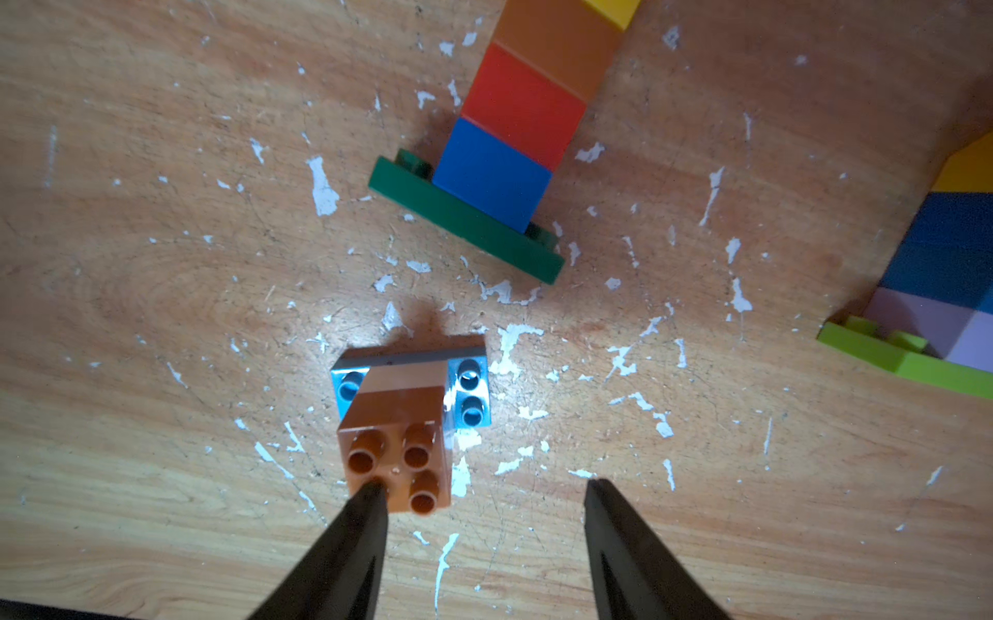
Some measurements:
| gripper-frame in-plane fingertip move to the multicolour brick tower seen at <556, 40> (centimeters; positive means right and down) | [1.8, -10.5] |
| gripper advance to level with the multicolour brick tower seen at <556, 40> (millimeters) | 53 |
